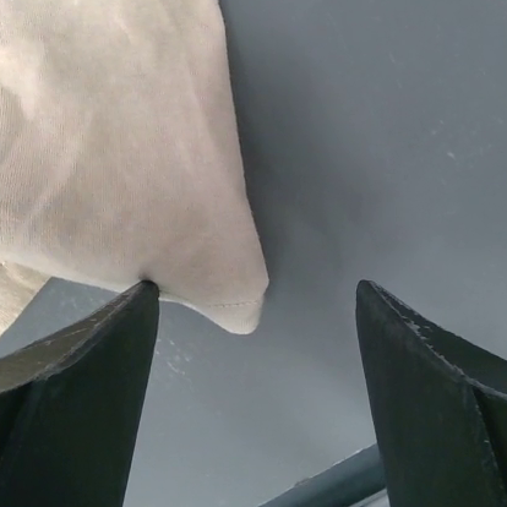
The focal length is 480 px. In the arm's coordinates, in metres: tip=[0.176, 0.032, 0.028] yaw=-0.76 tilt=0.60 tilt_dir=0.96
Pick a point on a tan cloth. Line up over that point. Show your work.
Tan cloth: at (56, 138)
Spot straight below the gripper: (257, 285)
Gap right in the picture ≈ -0.062 m
Gap up in the picture ≈ 0.045 m
Picture right, in the arm's axes = (cos(yaw), sin(yaw)) = (cos(-0.76), sin(-0.76)) = (0.725, -0.689)
Picture up, in the arm's axes = (-sin(yaw), cos(yaw)) = (0.689, 0.725)
Move = gap right × picture right + gap up × picture up = -0.062 × (0.725, -0.689) + 0.045 × (0.689, 0.725) = (-0.014, 0.075) m
New position = tip + move = (0.176, 0.032) + (-0.014, 0.075) = (0.162, 0.107) m
Distance to move = √((-0.014)² + 0.075²) = 0.076 m
Lined up before moving (within 0.02 m)? 0.076 ≥ 0.02, so no
